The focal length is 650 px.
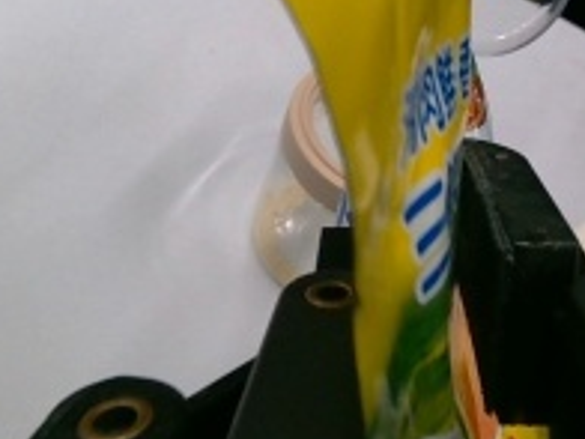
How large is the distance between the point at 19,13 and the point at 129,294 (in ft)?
0.60

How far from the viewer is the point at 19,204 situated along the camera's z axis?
0.32m

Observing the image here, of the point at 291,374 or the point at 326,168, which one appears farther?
the point at 326,168

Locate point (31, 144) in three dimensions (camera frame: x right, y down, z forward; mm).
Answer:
(-128, -38, 338)

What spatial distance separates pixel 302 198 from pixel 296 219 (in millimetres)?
14

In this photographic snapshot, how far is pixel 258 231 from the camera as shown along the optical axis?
1.102 ft

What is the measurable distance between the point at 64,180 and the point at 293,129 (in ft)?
0.44

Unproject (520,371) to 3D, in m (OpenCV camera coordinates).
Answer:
(0.028, 0.019, 0.078)

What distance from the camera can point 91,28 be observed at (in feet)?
1.26

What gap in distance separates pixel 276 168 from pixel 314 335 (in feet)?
0.97

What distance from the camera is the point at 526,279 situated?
7.5 cm

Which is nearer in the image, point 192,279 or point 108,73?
point 192,279

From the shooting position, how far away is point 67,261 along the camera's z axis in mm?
310

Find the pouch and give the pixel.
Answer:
(398, 52)

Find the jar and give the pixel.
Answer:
[299,186]

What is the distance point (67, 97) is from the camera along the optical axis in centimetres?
35.7

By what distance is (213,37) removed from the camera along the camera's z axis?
40.2cm

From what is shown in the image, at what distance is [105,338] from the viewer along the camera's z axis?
29.6 centimetres

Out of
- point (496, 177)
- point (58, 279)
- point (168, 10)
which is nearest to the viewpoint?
point (496, 177)
